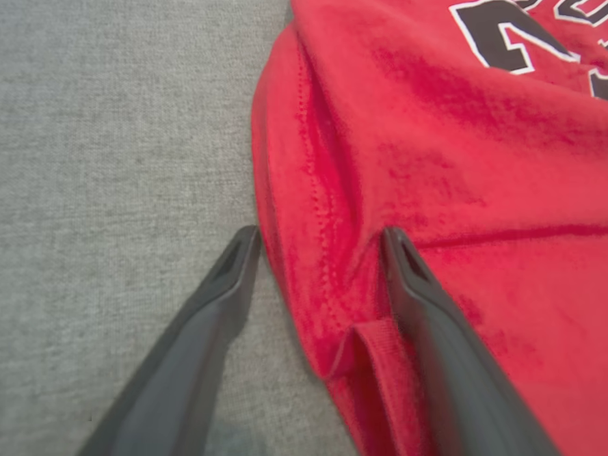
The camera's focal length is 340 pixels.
sensor-to-point 209,361 distance	71 mm
camera range to the red cloth @ 557,223	113 mm
camera-to-point 296,288 distance	88 mm
distance camera to point 316,441	76 mm
